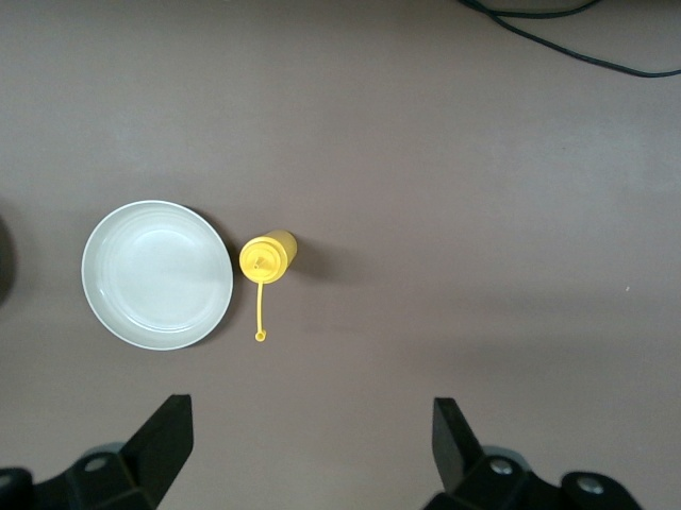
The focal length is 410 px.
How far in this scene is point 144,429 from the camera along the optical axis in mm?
123

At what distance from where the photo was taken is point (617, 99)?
51.7cm

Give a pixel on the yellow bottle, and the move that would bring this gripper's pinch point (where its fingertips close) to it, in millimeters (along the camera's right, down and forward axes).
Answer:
(267, 257), offset (-62, -59, 235)

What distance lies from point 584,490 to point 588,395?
572 mm

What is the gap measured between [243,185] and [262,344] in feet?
0.713

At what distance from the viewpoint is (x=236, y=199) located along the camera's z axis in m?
0.541

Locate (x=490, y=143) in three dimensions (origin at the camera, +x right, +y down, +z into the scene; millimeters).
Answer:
(188, -145, 526)

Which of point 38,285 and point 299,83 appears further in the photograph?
point 38,285

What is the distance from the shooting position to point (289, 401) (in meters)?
0.576

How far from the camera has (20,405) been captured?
0.583m

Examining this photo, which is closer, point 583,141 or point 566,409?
point 583,141

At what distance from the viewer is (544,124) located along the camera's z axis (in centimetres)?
52.2

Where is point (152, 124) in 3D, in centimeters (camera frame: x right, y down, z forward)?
(-24.7, -17.2, 53.1)

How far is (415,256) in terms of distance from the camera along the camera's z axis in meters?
0.546

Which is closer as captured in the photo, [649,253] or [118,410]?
[649,253]

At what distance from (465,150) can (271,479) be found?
532 millimetres

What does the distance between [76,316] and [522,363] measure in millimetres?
621

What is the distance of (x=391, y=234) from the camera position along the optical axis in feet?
1.781
